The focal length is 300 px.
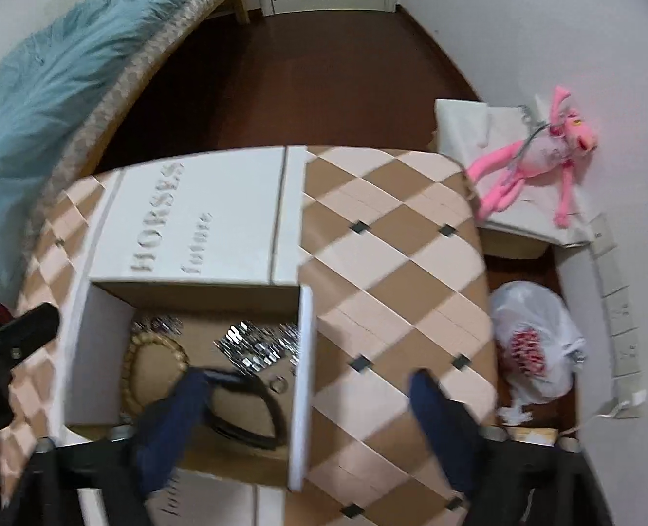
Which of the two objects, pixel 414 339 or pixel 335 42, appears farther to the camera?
pixel 335 42

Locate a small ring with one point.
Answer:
(278, 385)

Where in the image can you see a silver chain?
[260, 342]

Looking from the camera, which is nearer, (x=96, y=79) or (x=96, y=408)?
(x=96, y=408)

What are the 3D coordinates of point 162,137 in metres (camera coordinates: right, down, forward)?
(-0.627, -0.516, 1.001)

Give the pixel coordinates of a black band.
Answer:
(255, 413)

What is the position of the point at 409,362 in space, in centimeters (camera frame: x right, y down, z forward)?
(6.8, 7.6, 21.9)

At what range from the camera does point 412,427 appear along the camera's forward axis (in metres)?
0.197

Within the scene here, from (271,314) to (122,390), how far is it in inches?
6.18

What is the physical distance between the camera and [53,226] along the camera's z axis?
0.300 meters

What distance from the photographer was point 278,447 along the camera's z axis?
0.632ft

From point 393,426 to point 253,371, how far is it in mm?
117

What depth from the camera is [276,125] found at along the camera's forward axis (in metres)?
0.981

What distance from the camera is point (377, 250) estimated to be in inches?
10.26

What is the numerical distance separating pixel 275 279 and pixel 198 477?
7.22 inches

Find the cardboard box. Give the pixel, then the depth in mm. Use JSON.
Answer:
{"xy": [304, 389], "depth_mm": 149}

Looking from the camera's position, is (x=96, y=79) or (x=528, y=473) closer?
(x=528, y=473)

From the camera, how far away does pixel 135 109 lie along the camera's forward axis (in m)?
1.128

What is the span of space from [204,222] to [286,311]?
13.5 cm

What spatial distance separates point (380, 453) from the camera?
0.189 metres

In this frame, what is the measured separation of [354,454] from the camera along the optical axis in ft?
0.624

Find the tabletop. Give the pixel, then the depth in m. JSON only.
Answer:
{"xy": [396, 272], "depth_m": 0.251}
